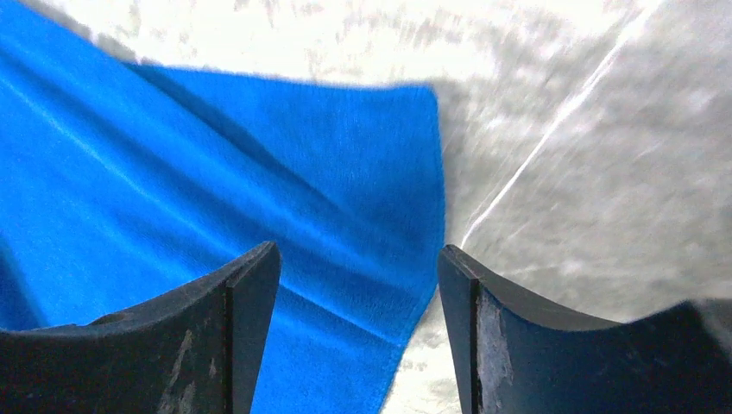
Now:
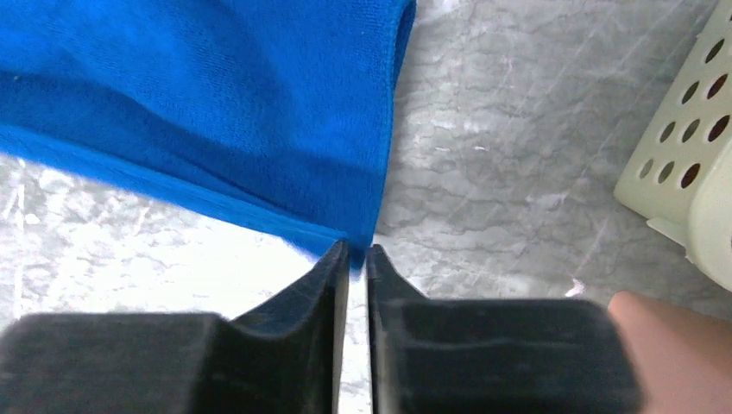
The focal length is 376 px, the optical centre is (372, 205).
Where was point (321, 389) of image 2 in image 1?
on the gripper
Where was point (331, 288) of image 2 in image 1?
on the gripper
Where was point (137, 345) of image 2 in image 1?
on the gripper
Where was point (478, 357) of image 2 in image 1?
on the gripper
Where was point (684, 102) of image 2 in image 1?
out of view
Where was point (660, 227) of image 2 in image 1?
out of view
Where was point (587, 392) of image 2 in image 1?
on the gripper
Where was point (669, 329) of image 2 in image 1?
out of view
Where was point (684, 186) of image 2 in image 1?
out of view
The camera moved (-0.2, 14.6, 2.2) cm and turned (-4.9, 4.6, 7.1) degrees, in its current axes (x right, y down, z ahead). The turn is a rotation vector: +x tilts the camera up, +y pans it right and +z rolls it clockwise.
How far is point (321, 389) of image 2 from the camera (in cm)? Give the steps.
Match in image 1: it moves with the camera, so can't triangulate
Depth by eye ≈ 8.5 cm
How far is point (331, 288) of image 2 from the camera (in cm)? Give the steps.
Match in image 1: it moves with the camera, so can't triangulate
Depth by eye ≈ 10.2 cm
